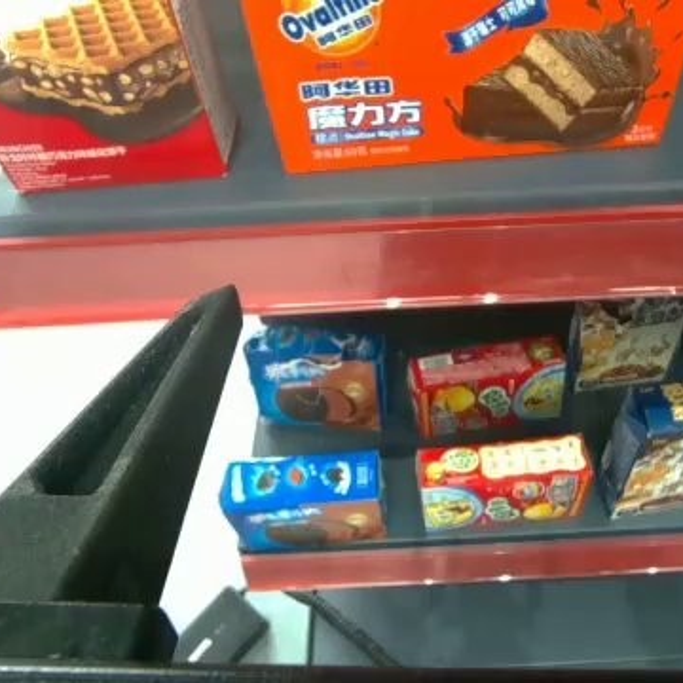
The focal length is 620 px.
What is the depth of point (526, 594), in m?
0.951
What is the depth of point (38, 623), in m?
0.064
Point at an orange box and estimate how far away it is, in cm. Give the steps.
Position in the image: (471, 76)
Edge pixels: (264, 86), (676, 86)
Apparent size = 676 − 264 = 412 px
True size ≈ 16.9 cm
Distance from the camera = focal length × true size ÷ apparent size = 620 × 16.9 ÷ 412 = 25.4 cm
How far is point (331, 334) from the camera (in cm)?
61.4
